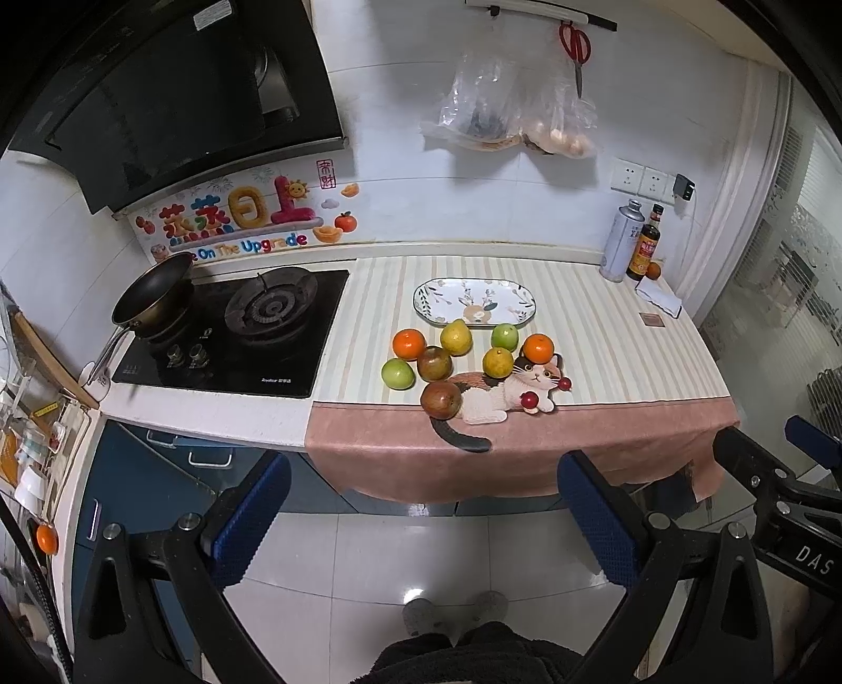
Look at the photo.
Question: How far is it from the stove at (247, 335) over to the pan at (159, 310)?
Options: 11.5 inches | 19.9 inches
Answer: 11.5 inches

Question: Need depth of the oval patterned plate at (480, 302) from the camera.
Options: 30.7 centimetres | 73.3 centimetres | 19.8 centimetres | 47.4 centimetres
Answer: 73.3 centimetres

